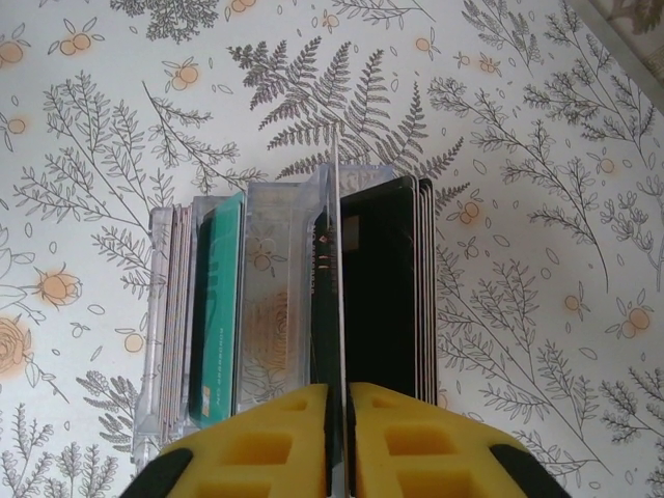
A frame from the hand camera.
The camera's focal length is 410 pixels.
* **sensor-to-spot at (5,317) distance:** 0.20 metres
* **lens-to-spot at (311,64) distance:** 0.24 metres
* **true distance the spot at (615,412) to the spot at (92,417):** 0.28 metres
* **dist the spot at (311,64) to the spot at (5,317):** 0.21 metres
